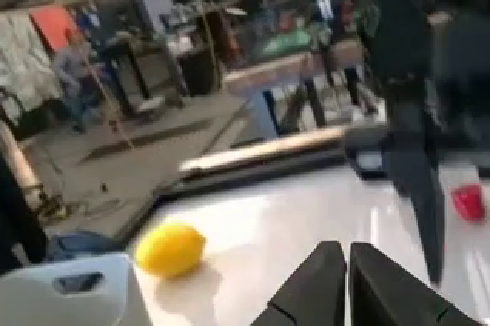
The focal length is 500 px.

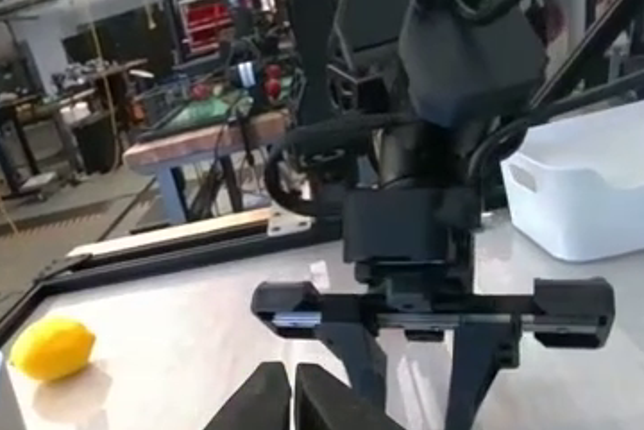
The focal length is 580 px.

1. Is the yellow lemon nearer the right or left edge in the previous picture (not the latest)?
Left.
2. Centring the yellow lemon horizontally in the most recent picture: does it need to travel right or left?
Right.
